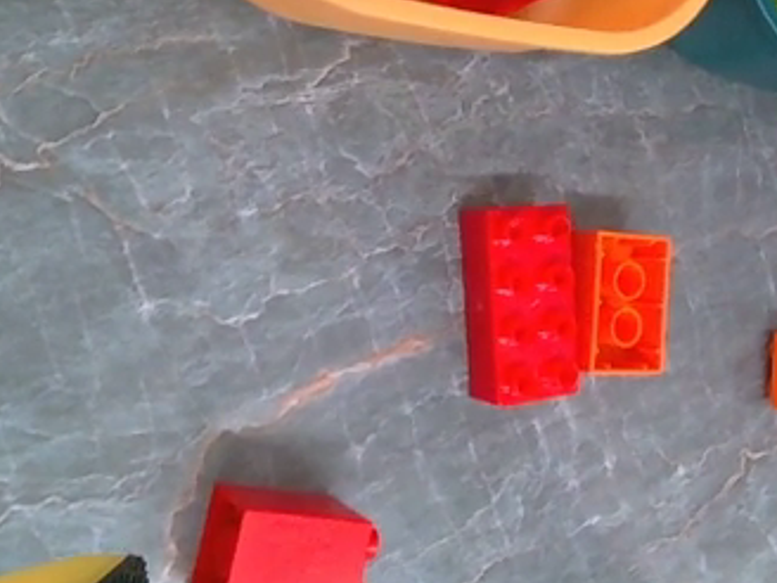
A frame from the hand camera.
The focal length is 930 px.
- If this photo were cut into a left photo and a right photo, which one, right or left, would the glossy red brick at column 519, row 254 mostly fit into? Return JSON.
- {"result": "right"}
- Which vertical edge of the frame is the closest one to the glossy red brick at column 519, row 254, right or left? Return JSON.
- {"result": "right"}
